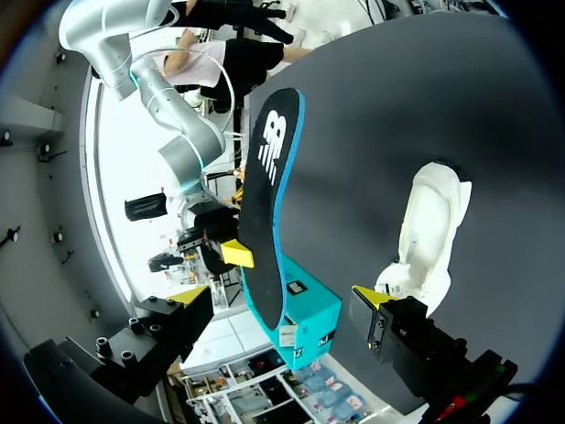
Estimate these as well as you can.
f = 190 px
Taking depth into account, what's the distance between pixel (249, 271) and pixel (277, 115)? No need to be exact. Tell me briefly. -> Somewhere around 17 cm.
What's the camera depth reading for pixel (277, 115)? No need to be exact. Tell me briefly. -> The camera is 14 cm from pixel (277, 115).
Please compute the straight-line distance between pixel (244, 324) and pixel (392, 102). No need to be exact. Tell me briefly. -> Approximately 343 cm.
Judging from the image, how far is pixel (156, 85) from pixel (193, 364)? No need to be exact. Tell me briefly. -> Around 318 cm.
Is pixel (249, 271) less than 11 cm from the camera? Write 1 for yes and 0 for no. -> 0
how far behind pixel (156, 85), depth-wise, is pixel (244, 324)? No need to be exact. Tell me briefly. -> 251 cm behind.
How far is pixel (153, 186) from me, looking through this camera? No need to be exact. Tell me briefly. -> The depth is 249 cm.
